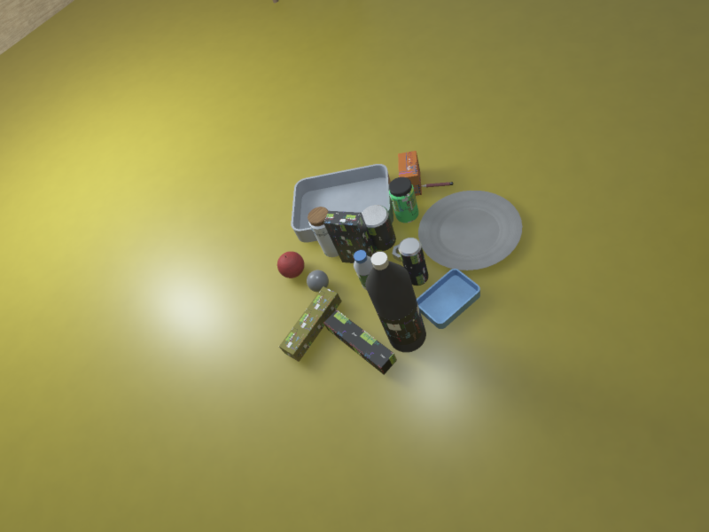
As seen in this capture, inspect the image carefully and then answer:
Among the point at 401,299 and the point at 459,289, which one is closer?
the point at 401,299

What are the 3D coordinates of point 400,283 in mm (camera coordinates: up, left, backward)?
(-33, -86, -921)

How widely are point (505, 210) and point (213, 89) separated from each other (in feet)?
4.37

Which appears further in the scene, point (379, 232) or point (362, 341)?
point (379, 232)

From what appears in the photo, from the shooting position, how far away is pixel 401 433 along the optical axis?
3.322 feet

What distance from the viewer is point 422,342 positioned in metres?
1.11

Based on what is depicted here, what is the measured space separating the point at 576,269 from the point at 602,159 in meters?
0.36

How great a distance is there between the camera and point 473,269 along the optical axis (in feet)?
3.85

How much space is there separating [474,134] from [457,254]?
1.458ft

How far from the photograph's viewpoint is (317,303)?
3.940ft

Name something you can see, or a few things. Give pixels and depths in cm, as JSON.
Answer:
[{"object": "box", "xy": [410, 169], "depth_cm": 132.8}, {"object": "ball", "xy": [317, 280], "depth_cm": 122.8}, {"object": "jar", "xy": [403, 199], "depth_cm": 124.7}, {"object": "tray", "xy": [448, 298], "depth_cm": 116.0}]

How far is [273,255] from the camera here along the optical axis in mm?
1384

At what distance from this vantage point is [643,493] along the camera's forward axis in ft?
2.79

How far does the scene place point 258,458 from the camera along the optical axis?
1.06 metres

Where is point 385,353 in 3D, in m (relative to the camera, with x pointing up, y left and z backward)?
(-0.193, -0.070, -1.083)

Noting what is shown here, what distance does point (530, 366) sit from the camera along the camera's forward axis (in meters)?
1.02

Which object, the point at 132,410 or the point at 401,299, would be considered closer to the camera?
the point at 401,299

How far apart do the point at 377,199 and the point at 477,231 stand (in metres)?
0.31
